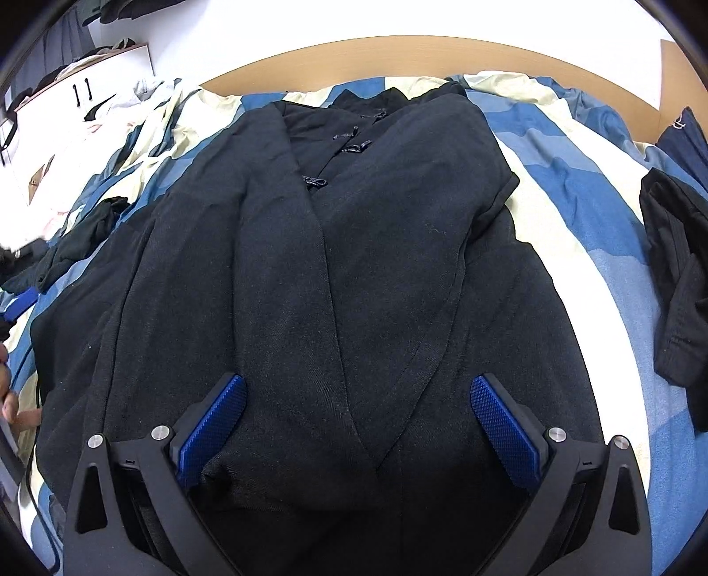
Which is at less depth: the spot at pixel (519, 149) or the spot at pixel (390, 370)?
The spot at pixel (390, 370) is the nearer one.
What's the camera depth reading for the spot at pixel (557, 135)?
It's 296 millimeters away.
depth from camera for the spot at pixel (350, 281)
Approximately 117 millimeters.
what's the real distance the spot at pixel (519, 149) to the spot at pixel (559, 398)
Roughly 335 millimeters.
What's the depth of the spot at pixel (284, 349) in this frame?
The spot at pixel (284, 349) sits about 98 millimeters away.
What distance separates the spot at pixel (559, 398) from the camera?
Looks like 85 millimeters.
